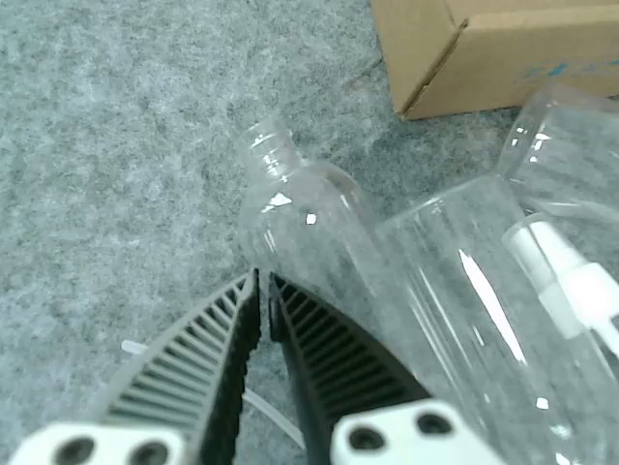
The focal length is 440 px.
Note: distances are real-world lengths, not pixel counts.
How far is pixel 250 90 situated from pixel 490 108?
0.101 m

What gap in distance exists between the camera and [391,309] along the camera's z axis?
153 millimetres

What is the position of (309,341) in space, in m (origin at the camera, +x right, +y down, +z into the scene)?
(0.000, 0.026, 0.106)

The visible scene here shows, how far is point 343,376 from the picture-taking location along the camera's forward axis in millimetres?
93

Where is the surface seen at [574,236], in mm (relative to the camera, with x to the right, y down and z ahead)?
(104, 1, 172)

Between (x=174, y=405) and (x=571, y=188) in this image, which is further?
(x=571, y=188)

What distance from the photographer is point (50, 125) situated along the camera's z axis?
166 millimetres

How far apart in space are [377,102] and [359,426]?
13.9 cm

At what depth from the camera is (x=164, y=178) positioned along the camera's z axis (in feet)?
0.540

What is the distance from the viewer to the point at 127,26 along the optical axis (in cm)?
17.6

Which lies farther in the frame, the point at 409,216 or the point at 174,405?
the point at 409,216

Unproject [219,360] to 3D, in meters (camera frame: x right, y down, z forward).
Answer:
(-0.020, 0.028, 0.097)

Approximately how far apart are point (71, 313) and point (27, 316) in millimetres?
15

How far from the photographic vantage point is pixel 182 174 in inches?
6.51

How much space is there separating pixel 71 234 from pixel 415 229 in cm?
12.7

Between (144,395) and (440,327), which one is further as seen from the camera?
(440,327)

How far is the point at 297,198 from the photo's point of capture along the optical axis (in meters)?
0.162

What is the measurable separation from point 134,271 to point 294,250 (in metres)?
0.058

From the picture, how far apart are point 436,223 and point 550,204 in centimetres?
4.8

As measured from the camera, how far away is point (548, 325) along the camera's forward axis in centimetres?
15.6

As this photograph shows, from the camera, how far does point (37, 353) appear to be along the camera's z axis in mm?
149
